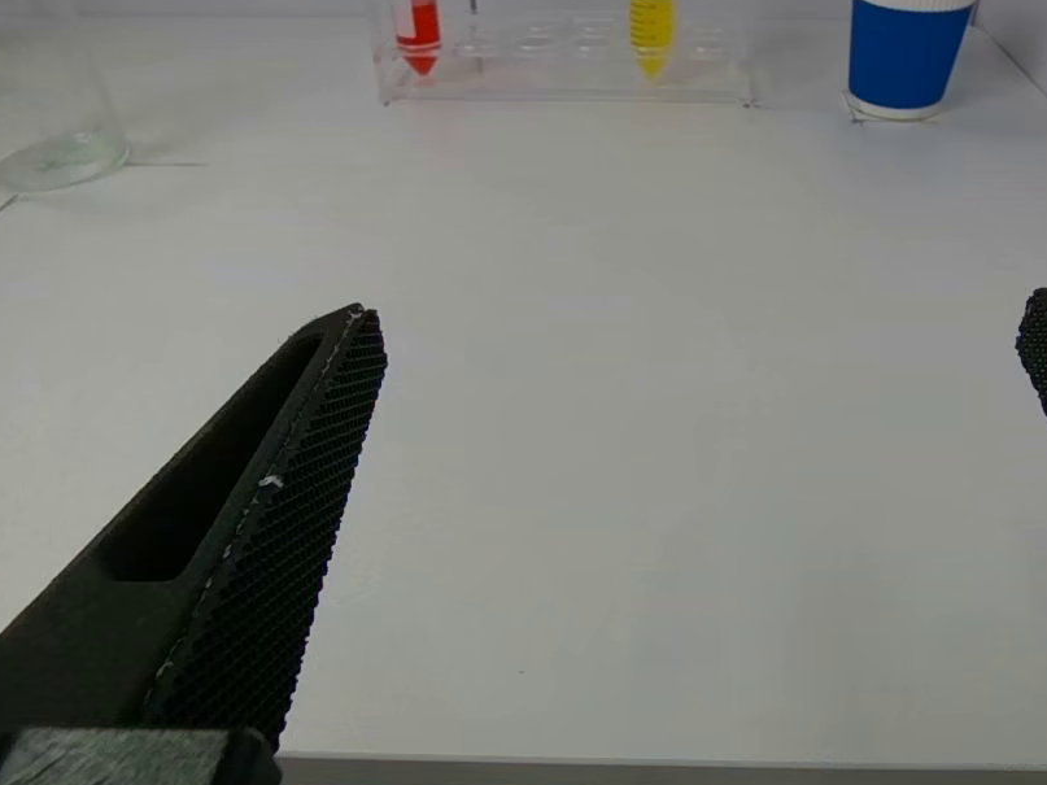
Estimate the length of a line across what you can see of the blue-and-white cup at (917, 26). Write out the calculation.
Physical size: about 6.3 cm
Opposite edges: (852, 24), (965, 29)
Size in the image = sqrt((965 - 852)^2 + (29 - 24)^2) = 113 px
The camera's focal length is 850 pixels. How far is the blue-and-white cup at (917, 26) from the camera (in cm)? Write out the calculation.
Distance = focal length * physical size / size in the image = 850 * 6.3 / 113 = 47.4 cm
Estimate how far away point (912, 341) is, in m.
0.35
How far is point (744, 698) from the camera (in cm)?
22.6
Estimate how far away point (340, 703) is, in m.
0.22
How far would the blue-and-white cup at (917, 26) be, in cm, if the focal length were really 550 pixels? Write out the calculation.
Distance = focal length * physical size / size in the image = 550 * 6.3 / 113 = 30.7 cm
